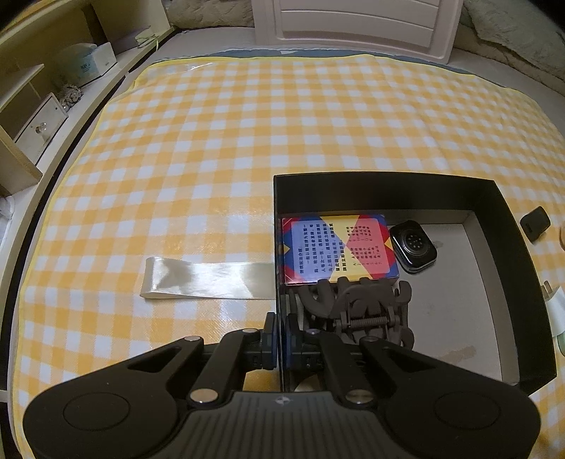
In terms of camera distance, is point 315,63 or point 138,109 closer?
point 138,109

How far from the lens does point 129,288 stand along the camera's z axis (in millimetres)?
203

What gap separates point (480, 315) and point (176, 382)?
0.246 m

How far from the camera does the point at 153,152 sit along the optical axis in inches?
11.10

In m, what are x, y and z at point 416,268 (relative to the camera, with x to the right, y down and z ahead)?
(0.114, 0.011, 0.204)

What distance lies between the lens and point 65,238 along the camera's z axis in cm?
22.3

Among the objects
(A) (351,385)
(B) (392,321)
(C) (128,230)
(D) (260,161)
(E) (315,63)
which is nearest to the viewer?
(A) (351,385)

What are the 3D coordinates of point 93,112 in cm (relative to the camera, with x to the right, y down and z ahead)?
(-38.2, -28.9, 36.9)

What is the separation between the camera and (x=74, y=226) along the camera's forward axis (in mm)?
230

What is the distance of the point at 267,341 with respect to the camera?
0.109 metres

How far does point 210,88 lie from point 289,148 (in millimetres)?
201

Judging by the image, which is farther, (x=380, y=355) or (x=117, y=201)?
(x=117, y=201)

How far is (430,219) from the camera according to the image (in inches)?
8.80

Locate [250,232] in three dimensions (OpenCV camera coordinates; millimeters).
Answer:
(-28, -21, 231)

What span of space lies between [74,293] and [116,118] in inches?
11.36

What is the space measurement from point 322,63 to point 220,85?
0.634ft

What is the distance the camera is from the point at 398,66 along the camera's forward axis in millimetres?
362

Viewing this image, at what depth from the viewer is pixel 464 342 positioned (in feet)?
0.588

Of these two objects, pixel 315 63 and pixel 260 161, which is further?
pixel 315 63

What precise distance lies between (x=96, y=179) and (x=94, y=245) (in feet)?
0.335

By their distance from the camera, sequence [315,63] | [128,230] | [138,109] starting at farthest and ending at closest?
[315,63], [138,109], [128,230]

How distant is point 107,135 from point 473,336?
51.5cm

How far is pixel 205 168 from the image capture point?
26.9 centimetres
